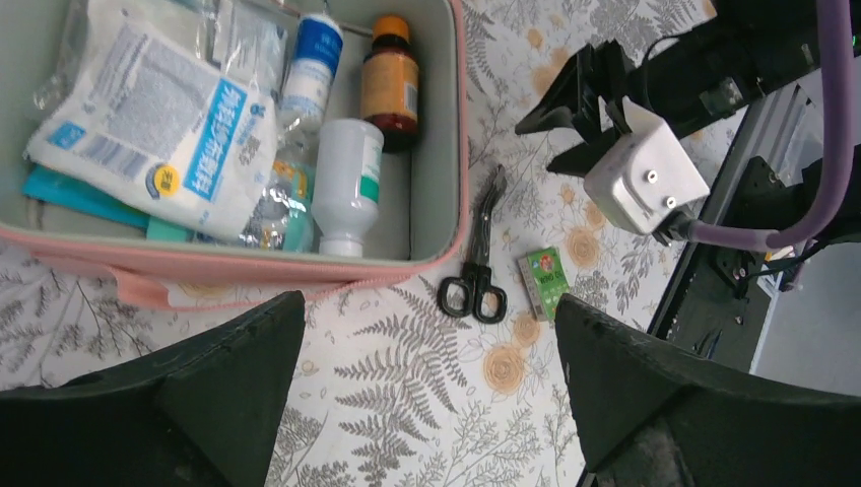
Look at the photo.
If a person has spotted the white gauze packet @ x=152, y=132, is looking leftward in the picture the right advice for finding the blue-white tube @ x=313, y=61?
Answer:
No
Rejecting the object shown lower in the frame, which of the brown bottle @ x=390, y=81 or the white bottle @ x=347, y=183 would be chosen?
Answer:
The brown bottle
Would it be wrong to say the gripper is to the left of the white gauze packet @ x=152, y=132 in the wrist camera image?
Answer:
Yes
If you slide a card upward over the picture from the bottom, which of the blue-white tube @ x=313, y=61 or the white bottle @ x=347, y=183 disappears later?
Answer:
The blue-white tube
